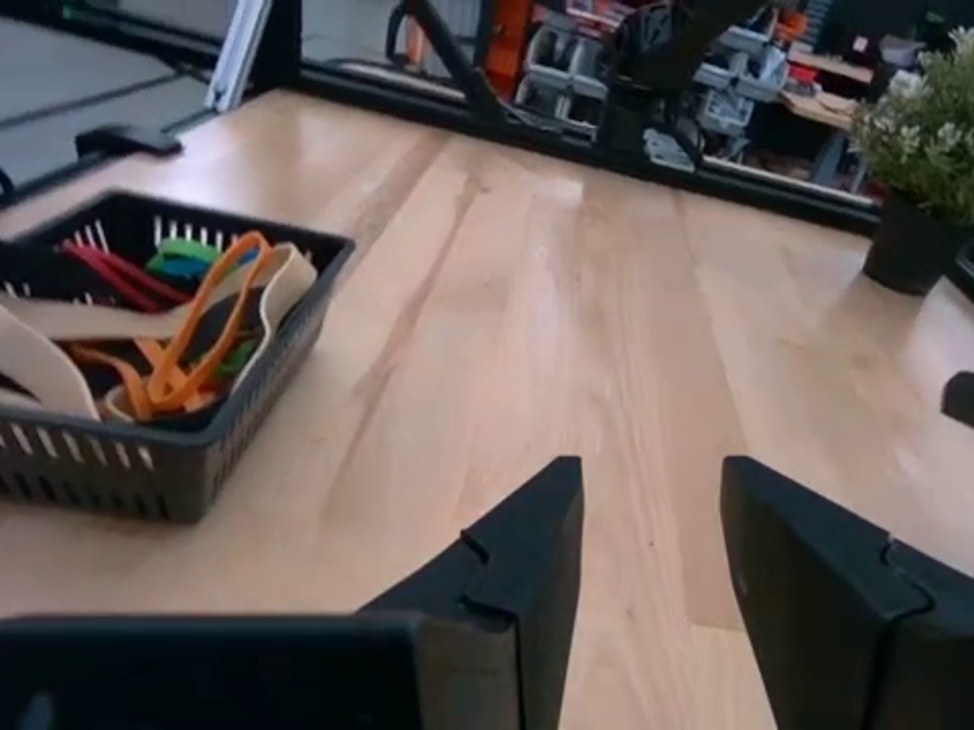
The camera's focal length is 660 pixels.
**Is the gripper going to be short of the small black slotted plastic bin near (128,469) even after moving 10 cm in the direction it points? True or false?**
false

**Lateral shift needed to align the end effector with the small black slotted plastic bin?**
15.2 cm left, approximately.

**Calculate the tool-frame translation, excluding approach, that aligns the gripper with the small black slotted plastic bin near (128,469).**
Move the gripper 15.2 cm left and 4.4 cm down.

